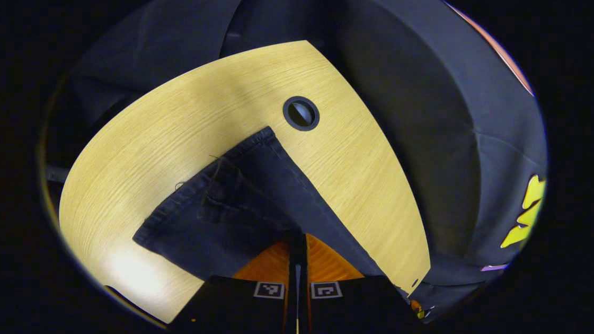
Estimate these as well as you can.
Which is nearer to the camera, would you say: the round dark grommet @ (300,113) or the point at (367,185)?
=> the round dark grommet @ (300,113)
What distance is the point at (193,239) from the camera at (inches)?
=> about 4.8in
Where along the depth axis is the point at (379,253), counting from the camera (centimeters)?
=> about 25.2cm
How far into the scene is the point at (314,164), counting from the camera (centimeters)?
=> about 21.2cm
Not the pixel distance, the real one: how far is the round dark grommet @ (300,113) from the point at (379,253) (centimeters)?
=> about 30.4cm
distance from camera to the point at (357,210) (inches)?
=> about 9.3in
